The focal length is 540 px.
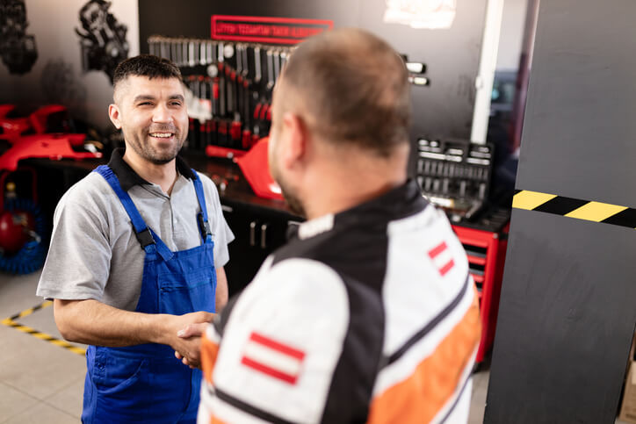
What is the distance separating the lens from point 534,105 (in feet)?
6.23

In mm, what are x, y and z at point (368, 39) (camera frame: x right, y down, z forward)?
(69, -237, 734)

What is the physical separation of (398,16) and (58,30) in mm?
3474

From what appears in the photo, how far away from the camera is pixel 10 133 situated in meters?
4.68

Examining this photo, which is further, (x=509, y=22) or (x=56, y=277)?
(x=509, y=22)

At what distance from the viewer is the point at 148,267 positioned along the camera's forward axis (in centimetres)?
158

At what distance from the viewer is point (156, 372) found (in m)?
1.59

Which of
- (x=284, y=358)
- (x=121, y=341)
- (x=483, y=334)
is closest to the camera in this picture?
(x=284, y=358)

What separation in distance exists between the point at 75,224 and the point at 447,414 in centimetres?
114

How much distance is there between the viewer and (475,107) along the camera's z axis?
3.67 meters

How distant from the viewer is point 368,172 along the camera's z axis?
0.75m

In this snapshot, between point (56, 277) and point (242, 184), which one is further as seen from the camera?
point (242, 184)

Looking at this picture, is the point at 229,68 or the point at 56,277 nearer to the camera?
the point at 56,277

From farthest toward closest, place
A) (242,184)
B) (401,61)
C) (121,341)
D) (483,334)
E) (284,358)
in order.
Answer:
(242,184)
(483,334)
(121,341)
(401,61)
(284,358)

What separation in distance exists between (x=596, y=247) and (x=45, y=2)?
5368 mm

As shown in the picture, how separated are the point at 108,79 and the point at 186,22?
3.49 feet

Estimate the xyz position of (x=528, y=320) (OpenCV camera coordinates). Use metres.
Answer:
(0.81, 0.42, 2.07)

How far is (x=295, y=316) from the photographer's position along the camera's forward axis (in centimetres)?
63

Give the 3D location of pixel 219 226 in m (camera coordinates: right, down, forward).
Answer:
(-0.35, 0.05, 1.91)

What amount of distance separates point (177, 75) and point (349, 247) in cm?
129

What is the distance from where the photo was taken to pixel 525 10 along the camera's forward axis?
3426 mm

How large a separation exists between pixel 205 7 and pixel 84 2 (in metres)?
1.42

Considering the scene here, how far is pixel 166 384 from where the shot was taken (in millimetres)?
1603
